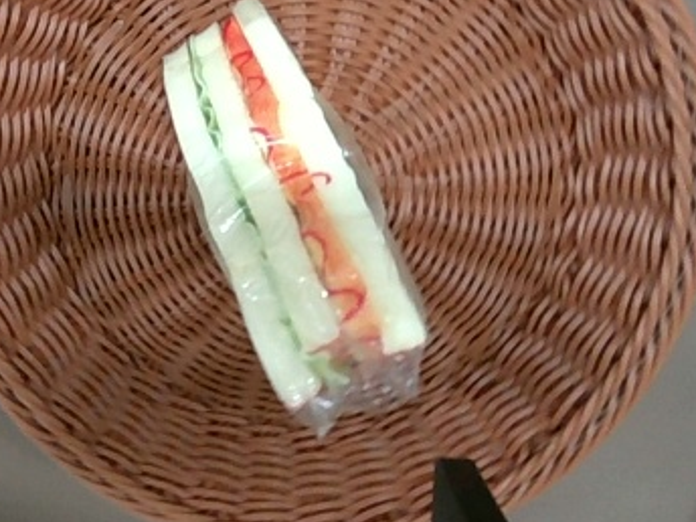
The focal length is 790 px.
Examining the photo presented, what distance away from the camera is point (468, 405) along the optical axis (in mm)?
349

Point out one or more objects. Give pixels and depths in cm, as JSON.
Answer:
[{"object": "basket", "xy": [41, 110], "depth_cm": 30.6}, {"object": "sandwich", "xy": [292, 219], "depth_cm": 24.2}]

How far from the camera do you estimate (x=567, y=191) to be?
336mm

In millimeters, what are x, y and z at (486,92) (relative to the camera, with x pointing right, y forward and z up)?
(55, 318, 68)

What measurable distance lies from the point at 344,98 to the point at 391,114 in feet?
0.065

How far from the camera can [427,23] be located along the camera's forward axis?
309 millimetres

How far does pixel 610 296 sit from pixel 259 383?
0.150m

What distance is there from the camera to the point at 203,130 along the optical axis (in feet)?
0.883

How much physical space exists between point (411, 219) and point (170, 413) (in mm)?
135

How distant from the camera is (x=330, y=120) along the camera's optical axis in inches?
10.33

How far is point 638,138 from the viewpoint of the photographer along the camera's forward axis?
1.001 feet

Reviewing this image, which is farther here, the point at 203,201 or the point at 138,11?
the point at 138,11

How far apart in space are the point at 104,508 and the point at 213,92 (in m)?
0.217

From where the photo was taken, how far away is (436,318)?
0.348 meters

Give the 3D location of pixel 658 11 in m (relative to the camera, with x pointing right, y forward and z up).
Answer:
(0.105, 0.273, 0.085)

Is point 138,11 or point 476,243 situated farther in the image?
point 476,243

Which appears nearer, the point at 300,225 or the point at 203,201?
the point at 300,225

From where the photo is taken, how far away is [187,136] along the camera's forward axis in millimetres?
272
